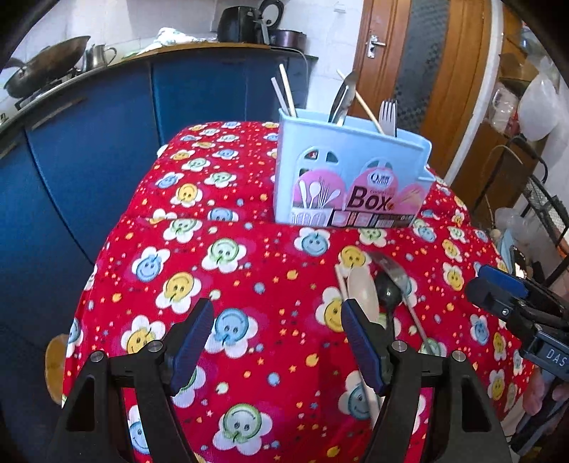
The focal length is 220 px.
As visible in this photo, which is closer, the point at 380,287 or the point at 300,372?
the point at 300,372

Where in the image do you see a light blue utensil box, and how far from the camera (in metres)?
(348, 177), 0.195 metres

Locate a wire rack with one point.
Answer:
(544, 199)

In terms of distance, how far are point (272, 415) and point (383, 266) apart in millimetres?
158

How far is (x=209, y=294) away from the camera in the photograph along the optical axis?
0.168 meters

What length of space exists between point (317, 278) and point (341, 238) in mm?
58

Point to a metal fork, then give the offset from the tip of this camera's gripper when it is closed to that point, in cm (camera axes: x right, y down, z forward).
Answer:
(391, 267), offset (10.7, -1.2, 6.0)

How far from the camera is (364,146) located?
0.173 metres

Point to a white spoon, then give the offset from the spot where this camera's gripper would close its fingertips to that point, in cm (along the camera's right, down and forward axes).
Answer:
[363, 292], offset (7.1, 0.6, 4.3)

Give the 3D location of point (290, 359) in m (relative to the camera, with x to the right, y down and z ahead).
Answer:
(0.008, 0.083, 0.142)

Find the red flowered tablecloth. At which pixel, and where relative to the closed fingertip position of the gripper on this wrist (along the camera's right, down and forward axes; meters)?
(248,271), offset (-0.026, -0.011, 0.057)

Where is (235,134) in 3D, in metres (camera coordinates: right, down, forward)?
(-0.086, -0.215, 0.386)

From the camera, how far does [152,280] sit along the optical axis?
172 millimetres

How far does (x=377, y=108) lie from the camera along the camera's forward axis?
46.19 inches

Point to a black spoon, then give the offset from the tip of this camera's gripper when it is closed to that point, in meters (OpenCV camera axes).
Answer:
(388, 289), offset (0.097, 0.005, 0.046)

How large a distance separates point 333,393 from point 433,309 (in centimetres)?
13.0

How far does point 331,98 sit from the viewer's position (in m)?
1.289

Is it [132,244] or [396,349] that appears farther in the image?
[132,244]

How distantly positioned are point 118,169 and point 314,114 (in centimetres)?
56.6

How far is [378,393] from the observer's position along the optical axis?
0.198 ft

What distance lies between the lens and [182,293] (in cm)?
16.7

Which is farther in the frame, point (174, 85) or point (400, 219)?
point (174, 85)

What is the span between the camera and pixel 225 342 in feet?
0.481
